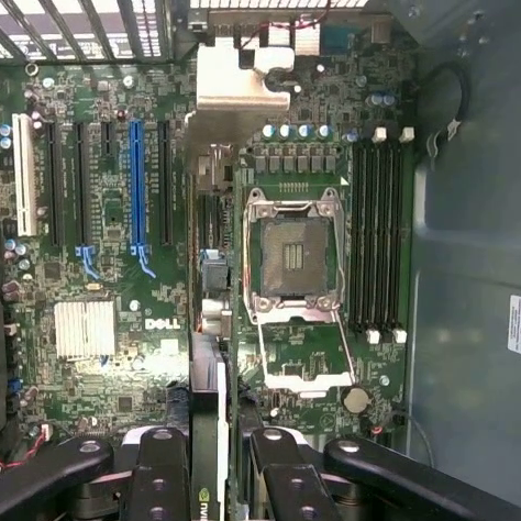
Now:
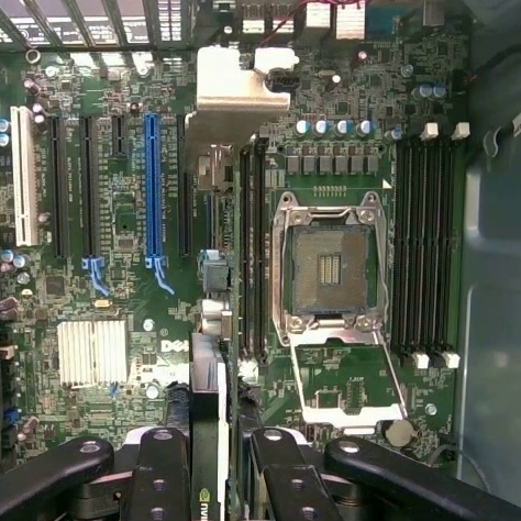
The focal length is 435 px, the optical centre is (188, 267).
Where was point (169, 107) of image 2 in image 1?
[152, 113]
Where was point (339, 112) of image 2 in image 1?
[301, 118]
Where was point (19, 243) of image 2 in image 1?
[20, 233]
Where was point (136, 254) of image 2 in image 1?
[123, 243]
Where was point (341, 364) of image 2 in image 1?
[304, 340]
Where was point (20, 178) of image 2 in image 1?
[21, 177]
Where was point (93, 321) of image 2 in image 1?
[86, 302]
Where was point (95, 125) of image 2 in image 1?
[86, 130]
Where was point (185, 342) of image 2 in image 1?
[166, 321]
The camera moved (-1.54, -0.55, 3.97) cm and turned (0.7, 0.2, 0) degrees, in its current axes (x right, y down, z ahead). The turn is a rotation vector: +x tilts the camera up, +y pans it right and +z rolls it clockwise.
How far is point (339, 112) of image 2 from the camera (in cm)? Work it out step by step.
Match in image 1: (301, 118)
Lens distortion: small
With the camera's turn undone = (301, 118) rotated by (-0.7, -0.2, 0) degrees = (299, 124)
Parallax in x = 299 - 339 = -40 px
Pixels from centre = 299 - 188 = 111 px
Depth = (focal length * move right - pixels from centre * move ahead) / parallax = (435 * (-1.54) - 111 * 3.97) / (-40) = (-669.9 - 440.67) / (-40) = -1110.57 / (-40) = 27.8 cm
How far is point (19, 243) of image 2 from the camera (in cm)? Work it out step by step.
Match in image 1: (20, 233)
Lens distortion: small
With the camera's turn undone = (20, 233) rotated by (-0.7, -0.2, 0) degrees = (18, 238)
Parallax in y = 238 - 243 = -5 px, too small to triangulate
Estimated depth ~ 27.1 cm
